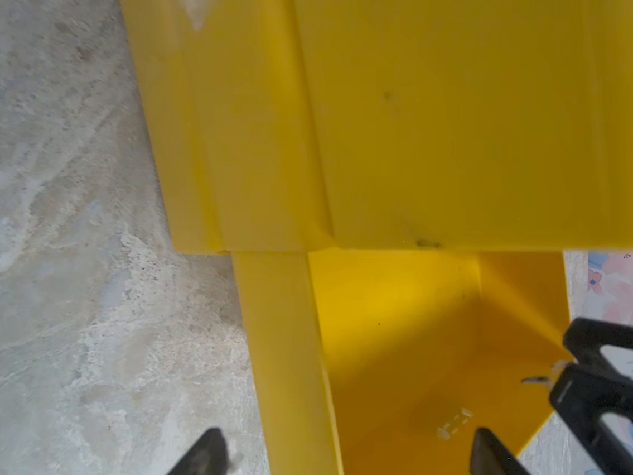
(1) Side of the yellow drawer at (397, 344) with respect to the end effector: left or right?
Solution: right
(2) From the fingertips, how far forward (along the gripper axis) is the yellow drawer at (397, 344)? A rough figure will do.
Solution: roughly 123 millimetres
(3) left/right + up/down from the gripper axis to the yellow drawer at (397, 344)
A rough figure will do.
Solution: 30 millimetres right and 84 millimetres down
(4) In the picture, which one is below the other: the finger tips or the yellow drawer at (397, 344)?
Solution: the finger tips
